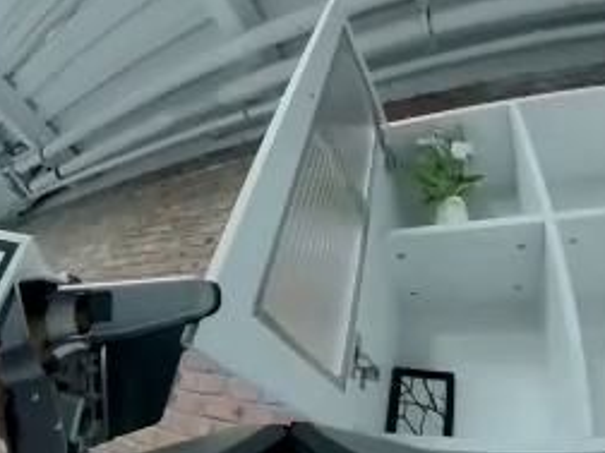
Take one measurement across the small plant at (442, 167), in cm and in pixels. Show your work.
Real size: about 12.8 cm
Opposite edges: (415, 177), (472, 157)
Size in pixels = sqrt((472 - 415)^2 + (177 - 157)^2) = 60 px
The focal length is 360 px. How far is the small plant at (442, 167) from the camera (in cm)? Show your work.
Depth = focal length * real size / size in pixels = 360 * 12.8 / 60 = 76.8 cm
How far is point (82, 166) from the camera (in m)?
2.012
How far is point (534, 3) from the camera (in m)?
0.905
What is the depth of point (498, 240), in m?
0.537
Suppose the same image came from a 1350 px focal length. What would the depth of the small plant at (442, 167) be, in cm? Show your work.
Depth = focal length * real size / size in pixels = 1350 * 12.8 / 60 = 288.0 cm
